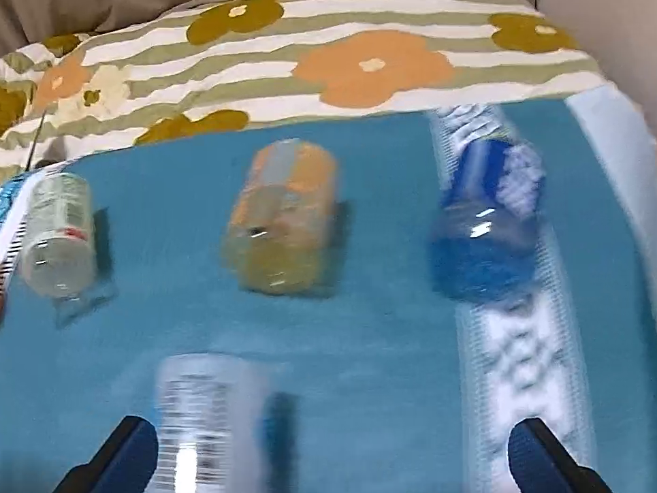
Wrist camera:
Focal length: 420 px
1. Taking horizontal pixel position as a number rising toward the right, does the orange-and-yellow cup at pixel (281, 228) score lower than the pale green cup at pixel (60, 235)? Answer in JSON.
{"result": "no"}
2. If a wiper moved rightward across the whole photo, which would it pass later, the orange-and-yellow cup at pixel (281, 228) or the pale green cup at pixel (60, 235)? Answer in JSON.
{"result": "the orange-and-yellow cup"}
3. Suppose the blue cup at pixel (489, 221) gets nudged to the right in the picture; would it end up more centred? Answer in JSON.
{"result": "no"}
